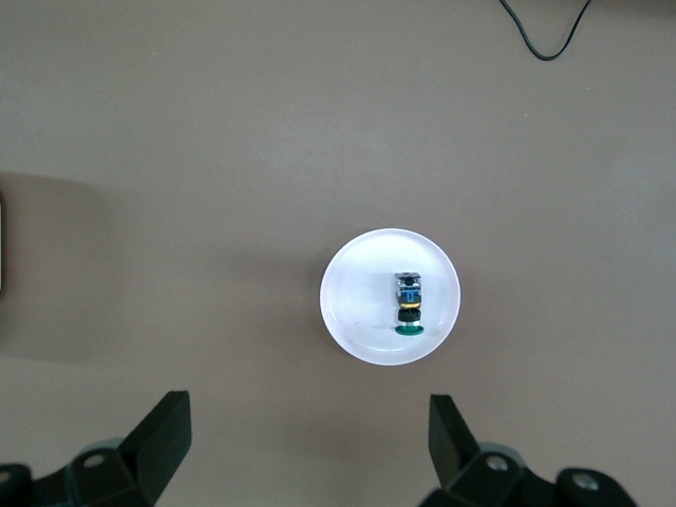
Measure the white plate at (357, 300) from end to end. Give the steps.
Real size ≈ 18.5 cm
Edges: (320, 297), (459, 297)
Size in pixels = 459 - 320 = 139 px
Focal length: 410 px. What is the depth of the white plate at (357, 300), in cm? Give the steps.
Depth = focal length * real size / size in pixels = 410 * 18.5 / 139 = 54.6 cm
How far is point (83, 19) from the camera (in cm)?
52.2
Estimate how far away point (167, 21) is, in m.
0.521
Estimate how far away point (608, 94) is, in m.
0.523
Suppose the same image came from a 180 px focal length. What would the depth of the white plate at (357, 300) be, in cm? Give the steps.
Depth = focal length * real size / size in pixels = 180 * 18.5 / 139 = 24.0 cm
